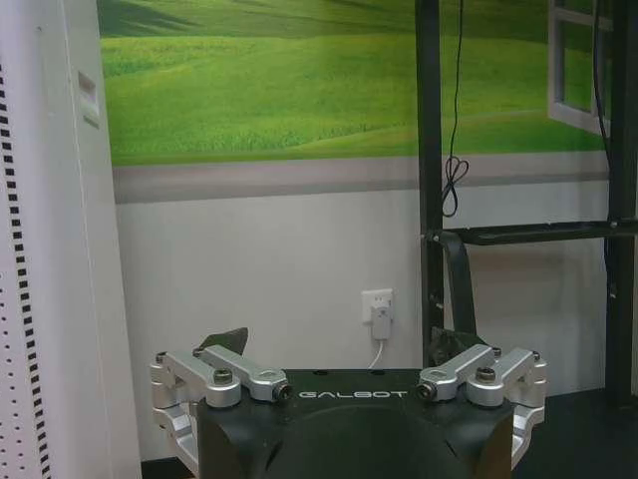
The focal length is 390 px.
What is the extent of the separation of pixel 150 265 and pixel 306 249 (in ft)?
1.210

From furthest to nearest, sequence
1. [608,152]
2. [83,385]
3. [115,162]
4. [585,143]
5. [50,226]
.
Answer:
[585,143] > [608,152] > [115,162] > [83,385] > [50,226]

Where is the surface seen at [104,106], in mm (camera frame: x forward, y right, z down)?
(668, -370, -238)

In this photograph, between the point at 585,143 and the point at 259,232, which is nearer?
the point at 259,232

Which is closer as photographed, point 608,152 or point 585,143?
point 608,152

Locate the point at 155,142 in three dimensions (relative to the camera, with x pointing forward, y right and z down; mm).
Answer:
(887, -375, -233)

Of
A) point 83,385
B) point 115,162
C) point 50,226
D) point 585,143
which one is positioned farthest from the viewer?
point 585,143

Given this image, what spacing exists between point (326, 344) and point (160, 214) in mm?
514

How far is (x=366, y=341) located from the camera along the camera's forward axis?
102.9cm

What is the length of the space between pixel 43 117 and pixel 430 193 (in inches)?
28.41

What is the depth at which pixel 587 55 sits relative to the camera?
1076 millimetres

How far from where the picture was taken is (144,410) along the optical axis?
93.4 centimetres

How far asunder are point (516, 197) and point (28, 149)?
3.532 feet

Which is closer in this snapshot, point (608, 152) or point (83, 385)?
point (83, 385)

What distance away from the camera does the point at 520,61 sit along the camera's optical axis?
103.9cm

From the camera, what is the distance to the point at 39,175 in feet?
1.461

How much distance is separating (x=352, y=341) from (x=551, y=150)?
761 millimetres

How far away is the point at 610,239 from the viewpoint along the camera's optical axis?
1.004 metres

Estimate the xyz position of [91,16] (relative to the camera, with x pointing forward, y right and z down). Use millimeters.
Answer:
(638, -375, -374)

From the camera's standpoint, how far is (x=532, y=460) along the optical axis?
848 mm

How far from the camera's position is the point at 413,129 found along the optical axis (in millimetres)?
993

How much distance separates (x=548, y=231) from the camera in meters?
0.802

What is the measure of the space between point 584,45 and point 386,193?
0.700 metres
